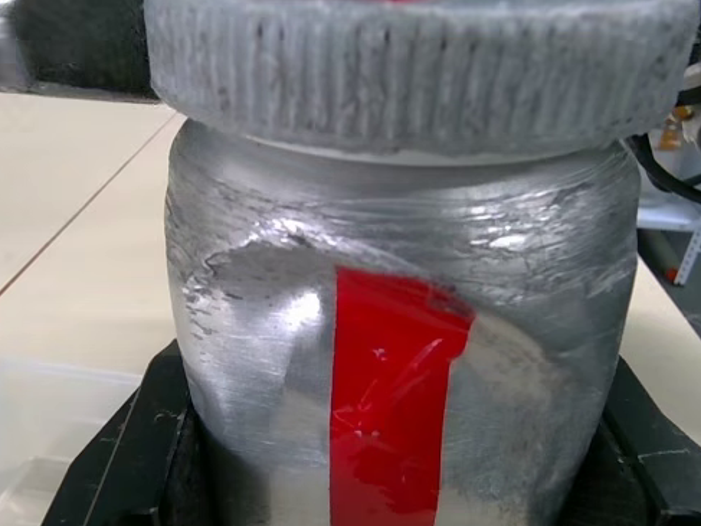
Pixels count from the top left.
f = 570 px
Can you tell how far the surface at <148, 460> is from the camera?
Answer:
5.9 cm
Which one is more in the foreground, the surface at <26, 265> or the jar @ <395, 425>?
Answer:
the jar @ <395, 425>
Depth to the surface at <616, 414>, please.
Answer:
6.7 cm
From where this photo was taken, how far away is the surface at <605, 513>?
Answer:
6.3 cm
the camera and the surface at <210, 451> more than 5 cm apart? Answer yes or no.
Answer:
yes
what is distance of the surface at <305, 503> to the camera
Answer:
6.1 cm
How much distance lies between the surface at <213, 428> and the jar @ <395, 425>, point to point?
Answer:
2.2 cm
